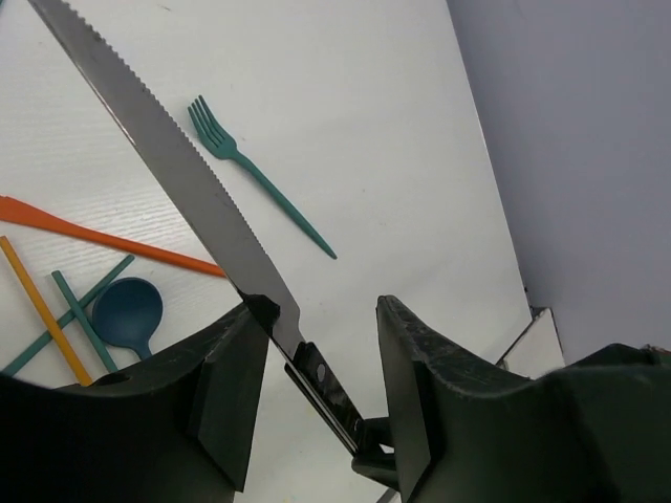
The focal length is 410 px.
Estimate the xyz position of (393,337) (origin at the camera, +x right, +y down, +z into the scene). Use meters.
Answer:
(0.015, 0.021, 0.109)

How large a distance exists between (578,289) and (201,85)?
2.089 feet

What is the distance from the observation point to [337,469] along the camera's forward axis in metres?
0.35

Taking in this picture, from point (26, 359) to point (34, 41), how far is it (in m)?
0.18

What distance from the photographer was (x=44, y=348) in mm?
224

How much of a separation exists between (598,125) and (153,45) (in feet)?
1.91

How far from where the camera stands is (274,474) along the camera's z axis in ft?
1.02

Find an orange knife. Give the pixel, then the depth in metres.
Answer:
(105, 236), 0.251 metres

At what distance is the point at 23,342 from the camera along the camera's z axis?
0.718ft

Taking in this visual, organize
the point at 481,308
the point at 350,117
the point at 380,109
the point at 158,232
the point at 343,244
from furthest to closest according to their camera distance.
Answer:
the point at 481,308, the point at 380,109, the point at 350,117, the point at 343,244, the point at 158,232

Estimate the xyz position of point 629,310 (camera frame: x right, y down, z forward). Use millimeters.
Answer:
(449, 82, 625)

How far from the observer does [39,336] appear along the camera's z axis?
224 mm

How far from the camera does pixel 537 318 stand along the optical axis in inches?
26.61

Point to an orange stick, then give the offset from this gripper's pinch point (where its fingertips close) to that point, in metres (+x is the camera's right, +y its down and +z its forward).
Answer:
[42, 309], offset (-0.155, 0.012, 0.070)

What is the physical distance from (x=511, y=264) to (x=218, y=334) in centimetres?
60.6

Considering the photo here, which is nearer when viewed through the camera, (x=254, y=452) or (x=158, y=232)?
(x=158, y=232)

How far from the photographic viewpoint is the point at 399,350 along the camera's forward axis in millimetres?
99

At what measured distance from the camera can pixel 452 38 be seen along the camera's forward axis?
59.7cm

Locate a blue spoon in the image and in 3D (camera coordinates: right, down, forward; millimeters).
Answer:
(126,309), at (-129, 32, 247)

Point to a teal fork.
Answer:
(257,173)

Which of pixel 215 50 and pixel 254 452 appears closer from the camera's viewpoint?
pixel 254 452
